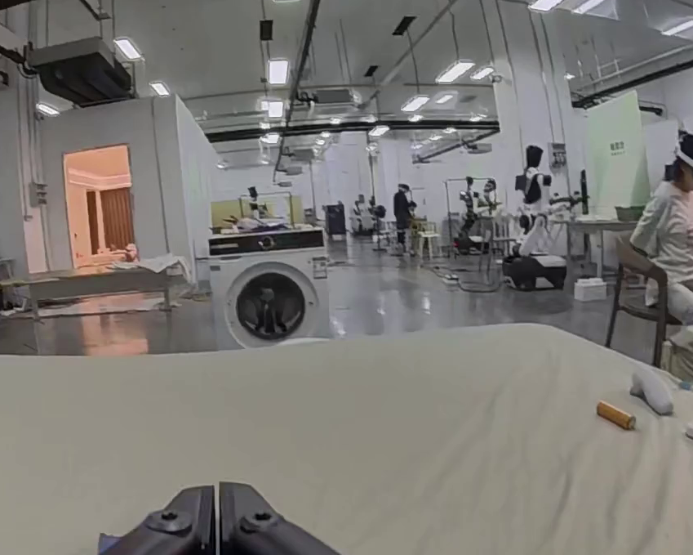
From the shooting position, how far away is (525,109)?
6.882 m

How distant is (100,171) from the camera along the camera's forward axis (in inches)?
261.27

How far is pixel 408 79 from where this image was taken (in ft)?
30.372

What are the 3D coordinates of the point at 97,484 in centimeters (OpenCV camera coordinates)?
(-30.9, 27.3, 49.9)

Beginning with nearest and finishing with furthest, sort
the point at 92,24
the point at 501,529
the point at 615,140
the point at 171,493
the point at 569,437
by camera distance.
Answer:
the point at 501,529, the point at 171,493, the point at 569,437, the point at 615,140, the point at 92,24

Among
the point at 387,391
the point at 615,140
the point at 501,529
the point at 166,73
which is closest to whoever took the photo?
the point at 501,529

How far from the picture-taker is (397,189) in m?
8.863

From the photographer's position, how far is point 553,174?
687.2cm

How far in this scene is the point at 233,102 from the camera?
29.594 feet

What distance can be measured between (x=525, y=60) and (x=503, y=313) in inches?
192.43

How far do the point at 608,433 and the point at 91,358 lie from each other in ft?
3.790

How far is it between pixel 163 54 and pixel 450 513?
10133mm

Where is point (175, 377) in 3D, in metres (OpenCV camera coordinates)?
(-0.365, 0.218, 0.939)

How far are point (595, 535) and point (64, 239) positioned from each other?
768.0cm

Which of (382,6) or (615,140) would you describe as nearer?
(615,140)

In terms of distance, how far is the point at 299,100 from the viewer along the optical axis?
8644mm

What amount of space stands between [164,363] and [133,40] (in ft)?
31.094

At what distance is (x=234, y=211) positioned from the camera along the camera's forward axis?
7.866m

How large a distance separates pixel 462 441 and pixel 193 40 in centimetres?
997.1

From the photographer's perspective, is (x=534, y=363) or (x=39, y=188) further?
(x=39, y=188)

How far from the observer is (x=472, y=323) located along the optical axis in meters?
3.788

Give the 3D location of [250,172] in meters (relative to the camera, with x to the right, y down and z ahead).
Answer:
(-1.746, -1.996, 8.469)

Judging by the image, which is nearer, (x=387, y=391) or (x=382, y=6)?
(x=387, y=391)
